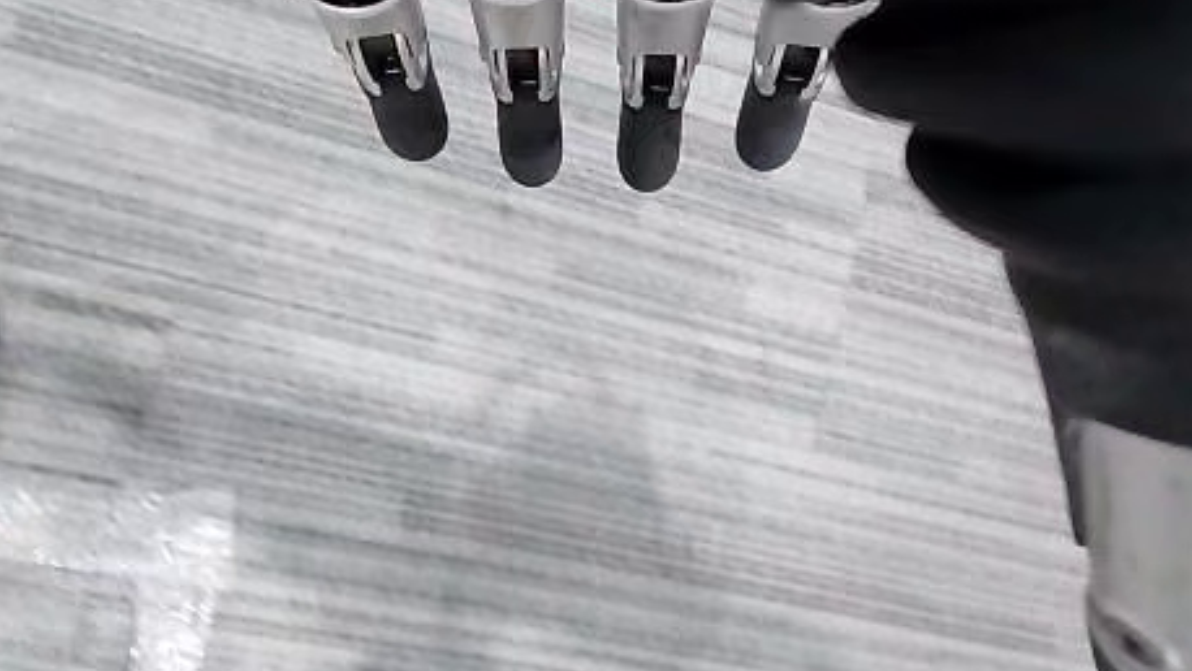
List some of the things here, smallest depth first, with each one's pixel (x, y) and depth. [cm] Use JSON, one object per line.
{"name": "black caster wheel", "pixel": [412, 123], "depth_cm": 16.6}
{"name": "black caster wheel", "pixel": [769, 128], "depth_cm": 17.4}
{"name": "black caster wheel", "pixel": [529, 128], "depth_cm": 17.8}
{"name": "black caster wheel", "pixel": [649, 133], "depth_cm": 17.9}

